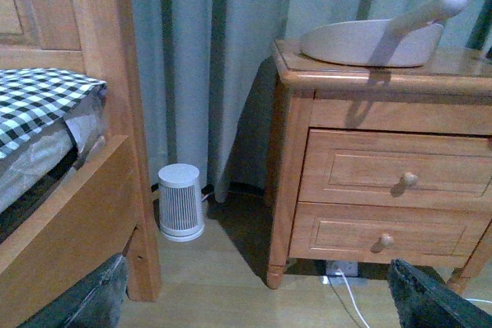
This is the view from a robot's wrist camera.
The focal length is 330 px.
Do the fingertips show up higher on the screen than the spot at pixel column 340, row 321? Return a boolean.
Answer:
True
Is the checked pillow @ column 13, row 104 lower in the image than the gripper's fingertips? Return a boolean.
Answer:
False
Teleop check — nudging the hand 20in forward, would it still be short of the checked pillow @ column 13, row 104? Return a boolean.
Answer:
False
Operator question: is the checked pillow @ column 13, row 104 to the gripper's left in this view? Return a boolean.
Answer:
True
